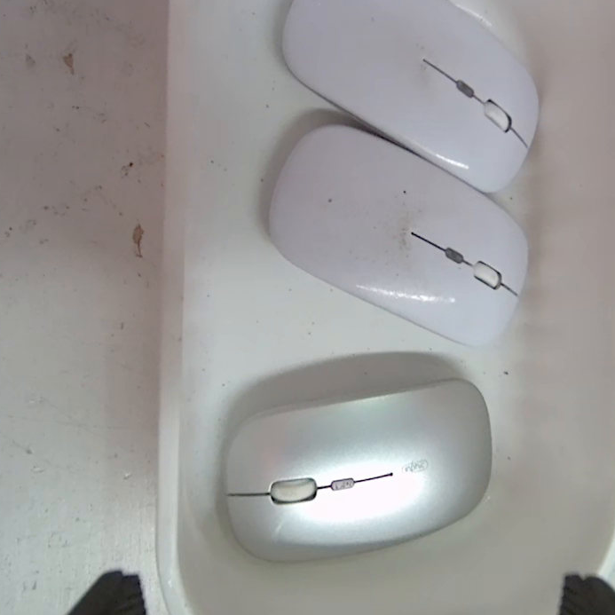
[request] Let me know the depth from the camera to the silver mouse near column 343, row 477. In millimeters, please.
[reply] 222
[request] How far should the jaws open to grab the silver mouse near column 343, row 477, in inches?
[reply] 2.1
